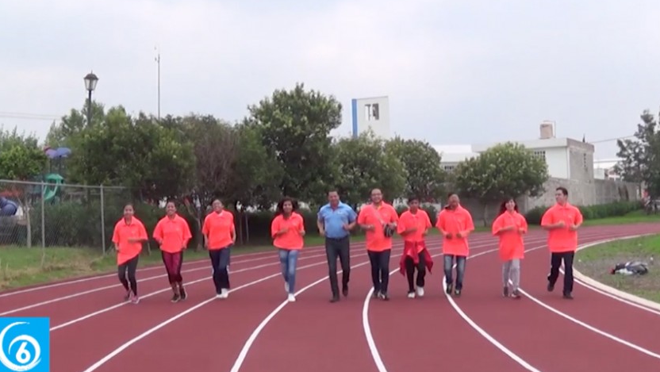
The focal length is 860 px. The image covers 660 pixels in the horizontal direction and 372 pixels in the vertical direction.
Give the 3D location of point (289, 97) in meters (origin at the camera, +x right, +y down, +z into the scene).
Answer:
(-1.78, -3.84, 37.60)

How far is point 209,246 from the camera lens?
1534 centimetres

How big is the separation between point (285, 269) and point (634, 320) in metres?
5.99

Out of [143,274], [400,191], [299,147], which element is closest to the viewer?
[143,274]

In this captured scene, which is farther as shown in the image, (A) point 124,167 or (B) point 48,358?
(A) point 124,167

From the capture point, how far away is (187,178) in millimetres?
28240

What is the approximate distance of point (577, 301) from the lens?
1425cm

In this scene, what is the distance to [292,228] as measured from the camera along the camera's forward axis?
14931 millimetres

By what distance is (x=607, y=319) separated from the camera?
39.9ft

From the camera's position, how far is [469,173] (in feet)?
176

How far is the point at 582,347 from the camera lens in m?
9.95

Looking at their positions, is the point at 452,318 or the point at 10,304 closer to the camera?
the point at 452,318

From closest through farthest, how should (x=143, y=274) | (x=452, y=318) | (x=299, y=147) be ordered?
(x=452, y=318)
(x=143, y=274)
(x=299, y=147)

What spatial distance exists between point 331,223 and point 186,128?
59.4ft

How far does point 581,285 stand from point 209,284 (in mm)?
7749

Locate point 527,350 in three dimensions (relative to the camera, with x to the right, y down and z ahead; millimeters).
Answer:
(2232, 1859, 9724)

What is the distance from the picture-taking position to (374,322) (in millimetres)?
12079

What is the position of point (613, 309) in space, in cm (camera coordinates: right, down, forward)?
(437, 190, 1322)

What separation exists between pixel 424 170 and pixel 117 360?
45281mm

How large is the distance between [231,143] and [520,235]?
1863cm

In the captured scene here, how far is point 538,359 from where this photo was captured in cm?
915

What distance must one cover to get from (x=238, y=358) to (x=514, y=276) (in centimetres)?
696

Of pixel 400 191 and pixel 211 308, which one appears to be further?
pixel 400 191
